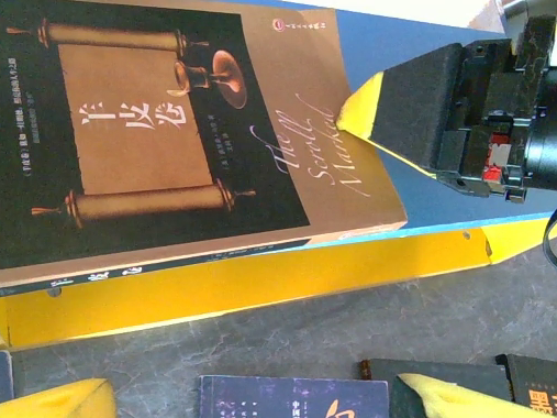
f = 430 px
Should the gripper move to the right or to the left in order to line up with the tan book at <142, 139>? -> left
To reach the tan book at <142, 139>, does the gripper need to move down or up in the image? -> up
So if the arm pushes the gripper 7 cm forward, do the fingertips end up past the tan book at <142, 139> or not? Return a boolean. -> false
